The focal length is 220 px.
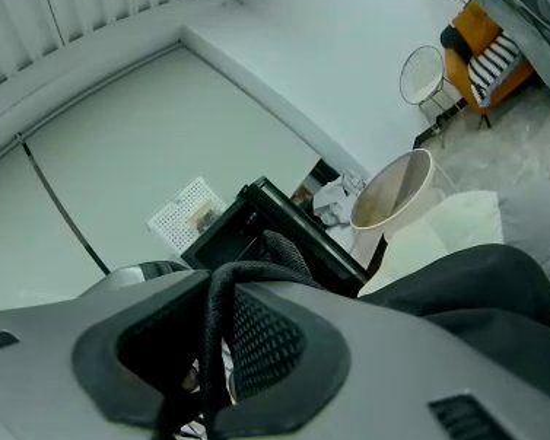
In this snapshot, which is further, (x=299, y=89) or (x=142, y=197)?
(x=299, y=89)

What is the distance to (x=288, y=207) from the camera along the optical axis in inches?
49.59

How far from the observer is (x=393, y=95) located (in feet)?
6.69

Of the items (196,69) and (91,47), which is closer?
(91,47)

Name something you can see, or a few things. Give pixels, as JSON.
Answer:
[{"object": "seat", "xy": [482, 220]}]

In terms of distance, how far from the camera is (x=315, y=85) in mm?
1814

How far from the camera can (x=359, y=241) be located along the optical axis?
159.1 centimetres

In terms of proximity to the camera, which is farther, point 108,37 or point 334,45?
point 334,45

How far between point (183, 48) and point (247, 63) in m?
0.77

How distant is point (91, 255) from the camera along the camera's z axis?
1083mm

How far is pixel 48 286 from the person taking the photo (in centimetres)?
93.0

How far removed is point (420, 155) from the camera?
4.028ft

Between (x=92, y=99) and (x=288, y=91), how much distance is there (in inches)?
66.15

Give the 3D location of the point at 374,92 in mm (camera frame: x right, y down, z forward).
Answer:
(1149, -1301, 2125)

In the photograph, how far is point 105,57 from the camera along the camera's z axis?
1.10 meters

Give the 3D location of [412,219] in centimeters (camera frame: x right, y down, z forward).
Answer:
(67.0, 2.2, 106.4)

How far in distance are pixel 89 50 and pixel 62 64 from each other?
262 millimetres

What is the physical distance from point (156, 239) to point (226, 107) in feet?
4.00
